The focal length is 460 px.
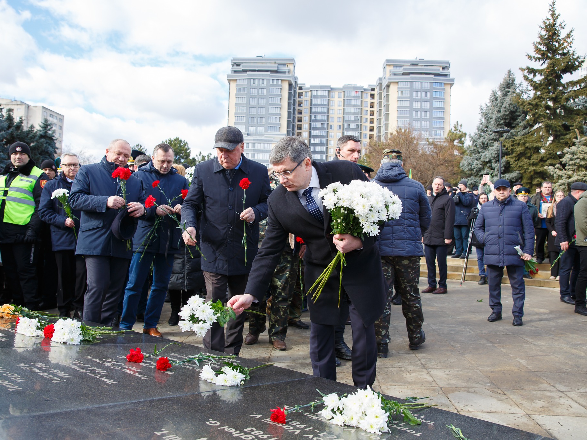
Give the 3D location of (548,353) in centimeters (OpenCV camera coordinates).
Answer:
(304, 159, 552)

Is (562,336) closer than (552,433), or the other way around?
(552,433)

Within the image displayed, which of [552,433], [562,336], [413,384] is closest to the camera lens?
[552,433]

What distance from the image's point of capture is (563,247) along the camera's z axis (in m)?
8.43

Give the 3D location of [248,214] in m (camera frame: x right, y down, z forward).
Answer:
(-0.41, -0.05, 4.19)

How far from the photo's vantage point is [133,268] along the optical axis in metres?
5.42

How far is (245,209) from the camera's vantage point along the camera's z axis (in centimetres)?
440

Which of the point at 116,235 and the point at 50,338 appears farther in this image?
the point at 116,235

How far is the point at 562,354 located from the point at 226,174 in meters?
4.48

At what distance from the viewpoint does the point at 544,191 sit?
1197cm

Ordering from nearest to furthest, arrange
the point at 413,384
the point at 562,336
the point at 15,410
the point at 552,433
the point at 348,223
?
the point at 15,410 → the point at 348,223 → the point at 552,433 → the point at 413,384 → the point at 562,336

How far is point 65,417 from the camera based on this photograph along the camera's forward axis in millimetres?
1943

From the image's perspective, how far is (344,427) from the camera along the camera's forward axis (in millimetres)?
2073

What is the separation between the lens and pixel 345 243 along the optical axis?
2718 millimetres

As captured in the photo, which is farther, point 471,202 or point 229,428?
point 471,202

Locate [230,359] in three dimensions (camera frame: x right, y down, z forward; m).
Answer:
(-0.41, 0.89, 2.95)

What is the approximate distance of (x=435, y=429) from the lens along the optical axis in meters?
2.08

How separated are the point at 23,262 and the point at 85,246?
2.58 m

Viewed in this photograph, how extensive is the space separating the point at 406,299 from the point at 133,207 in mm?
3201

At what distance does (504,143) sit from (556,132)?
2941mm

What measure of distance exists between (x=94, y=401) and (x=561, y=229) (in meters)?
8.81

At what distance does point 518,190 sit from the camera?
11575 millimetres

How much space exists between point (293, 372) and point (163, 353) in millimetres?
932
